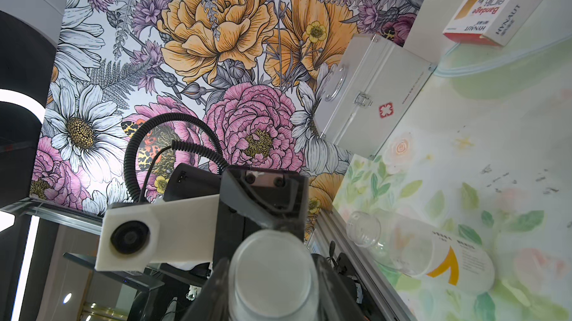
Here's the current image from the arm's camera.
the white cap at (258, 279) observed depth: 3.3 inches
